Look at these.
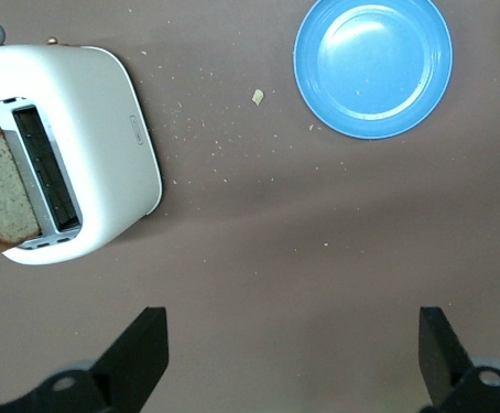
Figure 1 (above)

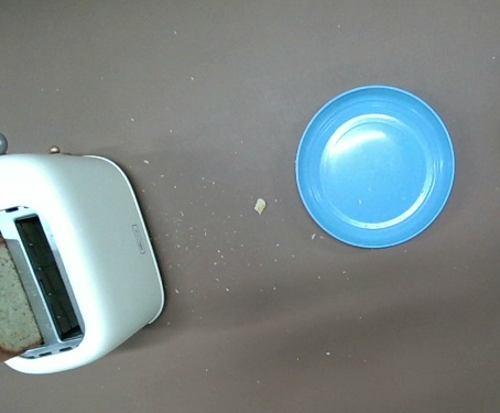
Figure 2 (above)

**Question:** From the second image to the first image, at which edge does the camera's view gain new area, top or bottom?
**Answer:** bottom

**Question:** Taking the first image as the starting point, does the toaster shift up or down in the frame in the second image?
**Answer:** down

